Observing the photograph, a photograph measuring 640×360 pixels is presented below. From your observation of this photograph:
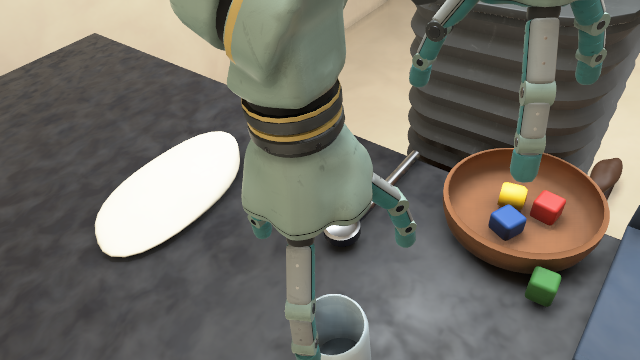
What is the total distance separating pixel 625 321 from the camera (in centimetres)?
46.1

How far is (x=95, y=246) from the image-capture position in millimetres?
647

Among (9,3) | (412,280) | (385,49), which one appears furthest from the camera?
(385,49)

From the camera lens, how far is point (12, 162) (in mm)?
833

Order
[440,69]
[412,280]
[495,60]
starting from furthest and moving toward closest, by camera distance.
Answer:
[440,69] > [495,60] > [412,280]

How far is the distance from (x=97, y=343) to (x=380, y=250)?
378 mm

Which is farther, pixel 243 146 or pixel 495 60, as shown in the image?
pixel 243 146

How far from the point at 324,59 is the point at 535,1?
14.2 centimetres

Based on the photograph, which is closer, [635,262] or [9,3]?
[635,262]

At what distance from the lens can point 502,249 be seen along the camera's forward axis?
50.4 centimetres

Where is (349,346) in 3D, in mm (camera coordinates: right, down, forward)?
(34, 190, 486)

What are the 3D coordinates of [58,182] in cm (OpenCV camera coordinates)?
(-47.3, 0.5, 77.0)

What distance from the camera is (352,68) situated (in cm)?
271.1

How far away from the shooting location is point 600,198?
55.1 centimetres

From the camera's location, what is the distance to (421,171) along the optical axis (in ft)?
2.235

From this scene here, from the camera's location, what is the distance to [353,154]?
0.265m

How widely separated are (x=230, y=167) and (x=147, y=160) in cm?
18.4

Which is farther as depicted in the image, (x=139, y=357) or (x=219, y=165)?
(x=219, y=165)

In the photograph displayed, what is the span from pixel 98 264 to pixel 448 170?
608 mm

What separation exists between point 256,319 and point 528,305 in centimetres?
32.5

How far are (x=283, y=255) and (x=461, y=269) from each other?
23.7 cm

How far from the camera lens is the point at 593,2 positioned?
1.017 ft

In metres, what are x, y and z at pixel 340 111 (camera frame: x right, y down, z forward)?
(0.012, -0.040, 0.249)
